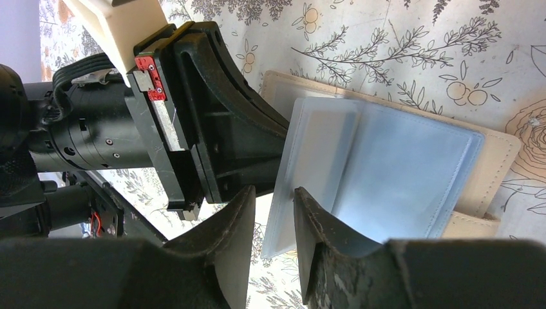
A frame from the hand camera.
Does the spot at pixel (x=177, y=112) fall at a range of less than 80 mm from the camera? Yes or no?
No.
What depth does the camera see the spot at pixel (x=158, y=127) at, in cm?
About 13.3 cm.
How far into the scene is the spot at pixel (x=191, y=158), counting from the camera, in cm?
Roughly 16.2 cm.
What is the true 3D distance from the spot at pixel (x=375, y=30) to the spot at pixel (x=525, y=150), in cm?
Close to 10.2 cm.
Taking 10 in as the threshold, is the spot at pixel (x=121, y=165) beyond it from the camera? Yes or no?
No.
